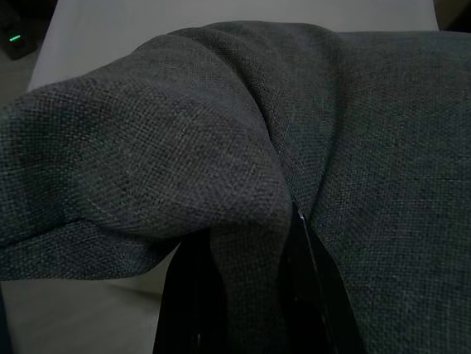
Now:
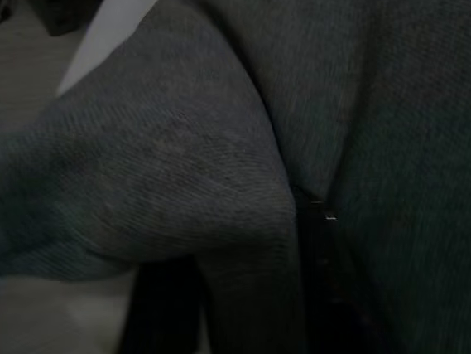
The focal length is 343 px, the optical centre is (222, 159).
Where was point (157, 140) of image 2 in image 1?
moved
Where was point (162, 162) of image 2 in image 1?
moved
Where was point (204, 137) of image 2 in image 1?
moved
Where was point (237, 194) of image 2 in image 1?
moved
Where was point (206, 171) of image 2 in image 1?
moved
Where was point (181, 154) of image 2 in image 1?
moved
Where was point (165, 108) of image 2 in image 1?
moved
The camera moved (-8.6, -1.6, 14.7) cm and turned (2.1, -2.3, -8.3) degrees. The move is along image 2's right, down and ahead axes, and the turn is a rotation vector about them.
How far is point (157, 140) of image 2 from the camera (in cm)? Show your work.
Match in image 1: it moved, so can't triangulate
Depth ≈ 5.9 cm
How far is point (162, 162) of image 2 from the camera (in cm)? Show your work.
Match in image 1: it moved, so can't triangulate
Depth ≈ 5.8 cm
